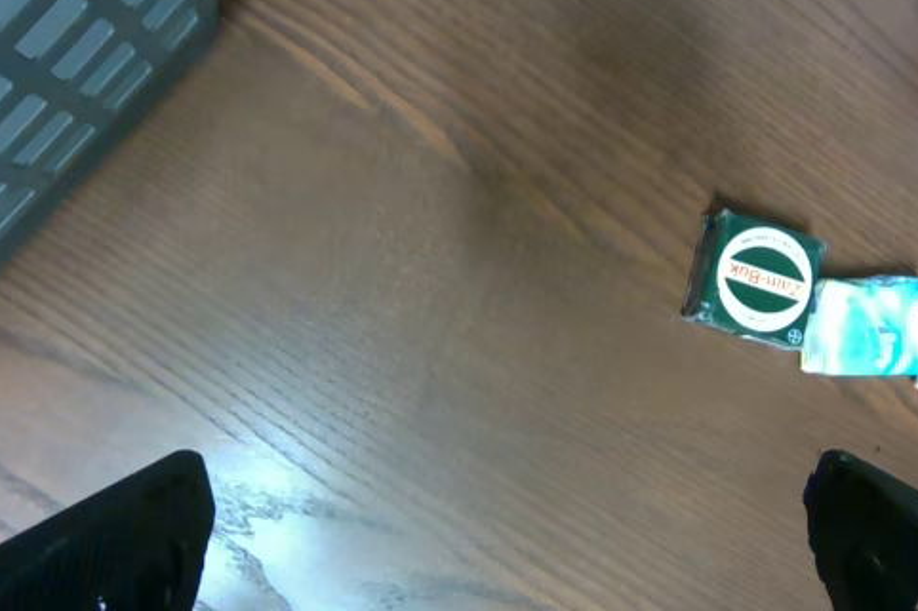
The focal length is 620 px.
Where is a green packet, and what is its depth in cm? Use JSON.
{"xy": [755, 271], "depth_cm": 33.0}
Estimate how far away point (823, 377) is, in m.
0.359
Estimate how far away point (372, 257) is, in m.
0.327
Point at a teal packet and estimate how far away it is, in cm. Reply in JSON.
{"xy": [873, 335], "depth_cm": 33.2}
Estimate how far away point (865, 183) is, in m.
0.374
